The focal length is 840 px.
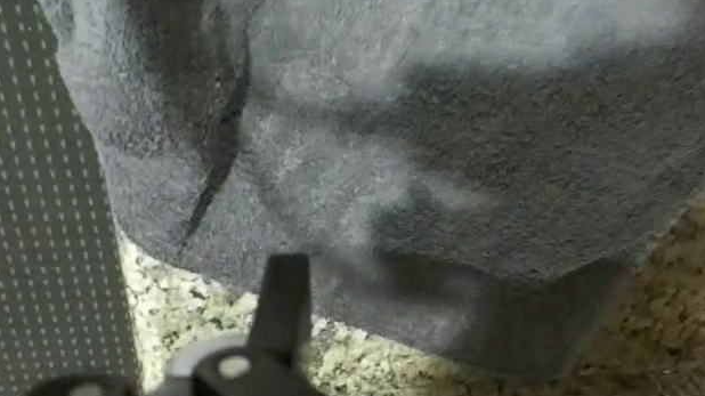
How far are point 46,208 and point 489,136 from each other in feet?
3.929

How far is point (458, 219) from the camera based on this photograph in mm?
414

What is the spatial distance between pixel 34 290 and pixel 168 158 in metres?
1.277

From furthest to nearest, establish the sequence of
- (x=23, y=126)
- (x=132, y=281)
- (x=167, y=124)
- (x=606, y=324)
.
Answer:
(x=23, y=126) > (x=606, y=324) > (x=132, y=281) > (x=167, y=124)

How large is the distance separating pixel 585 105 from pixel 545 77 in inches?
0.97

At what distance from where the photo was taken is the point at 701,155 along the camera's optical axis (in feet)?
1.302

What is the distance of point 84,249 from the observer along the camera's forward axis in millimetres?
1477

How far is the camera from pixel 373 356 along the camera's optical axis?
49.8 cm

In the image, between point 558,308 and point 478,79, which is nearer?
point 478,79

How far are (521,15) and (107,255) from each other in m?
1.259

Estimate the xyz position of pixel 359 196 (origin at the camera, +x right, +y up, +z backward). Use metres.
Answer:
(0.004, 0.001, -0.416)

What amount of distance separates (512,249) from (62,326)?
1.314 m

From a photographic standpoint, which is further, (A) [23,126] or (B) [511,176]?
(A) [23,126]

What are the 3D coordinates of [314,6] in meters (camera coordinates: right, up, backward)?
(-0.016, 0.080, -0.349)

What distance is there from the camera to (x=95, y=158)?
139.1cm

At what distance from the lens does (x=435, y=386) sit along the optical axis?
51.0 centimetres

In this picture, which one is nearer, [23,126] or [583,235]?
[583,235]

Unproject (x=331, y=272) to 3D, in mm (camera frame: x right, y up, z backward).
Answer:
(-11, -40, -452)

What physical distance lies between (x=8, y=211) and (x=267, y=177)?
3.734ft

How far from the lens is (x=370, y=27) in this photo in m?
0.354

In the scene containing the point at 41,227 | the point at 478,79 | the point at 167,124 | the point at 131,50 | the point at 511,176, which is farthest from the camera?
the point at 41,227

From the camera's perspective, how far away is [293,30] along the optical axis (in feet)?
1.175

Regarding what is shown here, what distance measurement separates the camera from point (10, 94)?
1315mm
